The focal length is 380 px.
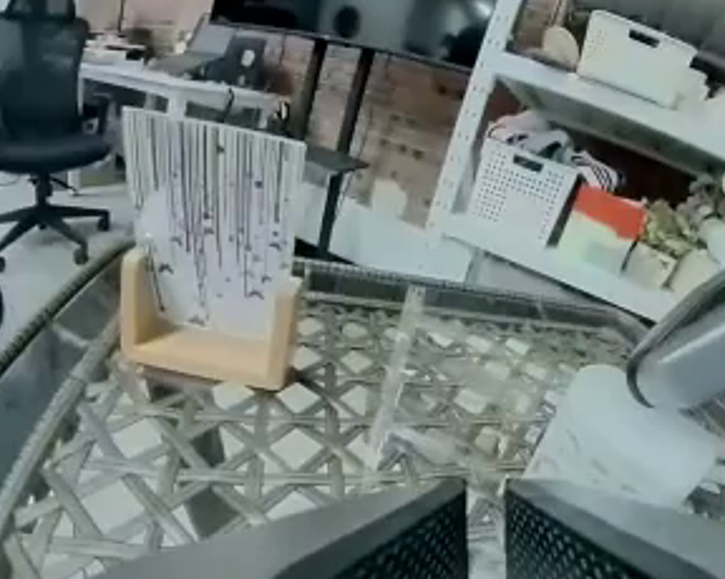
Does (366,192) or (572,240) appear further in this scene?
(366,192)

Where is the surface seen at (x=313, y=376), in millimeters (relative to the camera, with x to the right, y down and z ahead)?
(-35, 60, 271)

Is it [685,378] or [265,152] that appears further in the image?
[265,152]

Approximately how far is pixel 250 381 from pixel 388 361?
0.357 ft

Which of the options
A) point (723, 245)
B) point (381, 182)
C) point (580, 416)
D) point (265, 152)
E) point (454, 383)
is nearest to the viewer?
point (580, 416)

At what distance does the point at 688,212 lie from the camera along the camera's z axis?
75.7cm

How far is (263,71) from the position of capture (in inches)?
75.22

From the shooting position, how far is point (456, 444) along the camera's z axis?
231mm

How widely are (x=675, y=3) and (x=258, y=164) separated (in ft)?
4.25

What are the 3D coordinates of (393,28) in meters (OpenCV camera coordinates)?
(0.050, -0.818, 1.084)

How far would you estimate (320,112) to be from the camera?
1868 mm

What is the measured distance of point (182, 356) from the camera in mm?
236

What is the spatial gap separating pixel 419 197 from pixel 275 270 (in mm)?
1576

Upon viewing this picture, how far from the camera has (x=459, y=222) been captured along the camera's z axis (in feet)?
3.08

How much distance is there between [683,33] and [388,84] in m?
1.22

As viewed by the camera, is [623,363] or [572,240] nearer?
[623,363]

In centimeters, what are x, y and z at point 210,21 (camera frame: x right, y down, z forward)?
(-68.7, -106.2, 142.4)

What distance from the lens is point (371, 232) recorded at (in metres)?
1.86

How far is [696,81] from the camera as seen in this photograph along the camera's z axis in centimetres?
69.1

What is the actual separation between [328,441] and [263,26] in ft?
5.12

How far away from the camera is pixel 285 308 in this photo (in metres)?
0.21

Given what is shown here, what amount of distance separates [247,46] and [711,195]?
7.145ft

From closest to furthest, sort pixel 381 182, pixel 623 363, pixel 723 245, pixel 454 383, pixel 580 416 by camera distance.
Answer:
pixel 580 416 < pixel 454 383 < pixel 623 363 < pixel 723 245 < pixel 381 182
